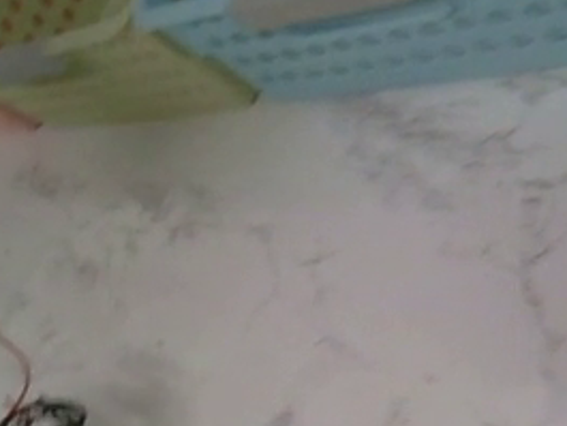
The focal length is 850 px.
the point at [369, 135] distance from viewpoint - 37.8 centimeters
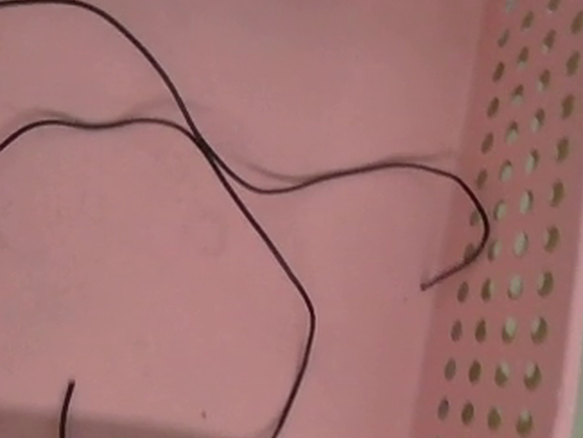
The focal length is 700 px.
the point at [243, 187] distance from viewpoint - 26.9 centimeters
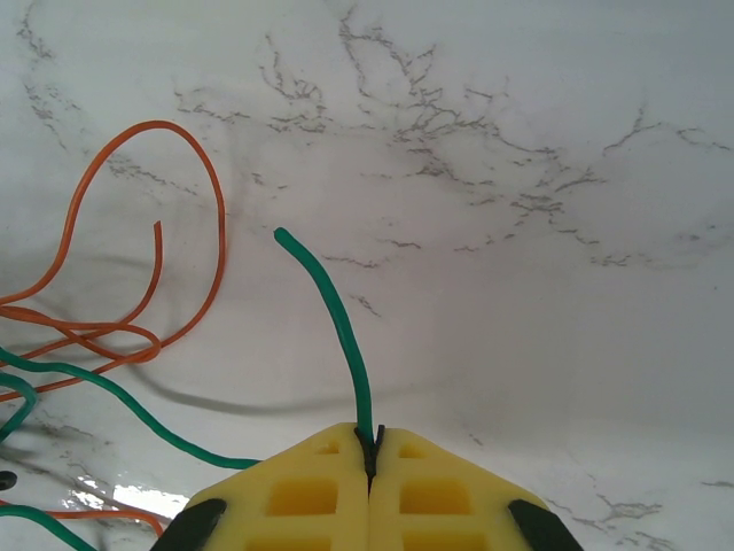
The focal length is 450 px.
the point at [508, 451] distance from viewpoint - 13.3 centimeters
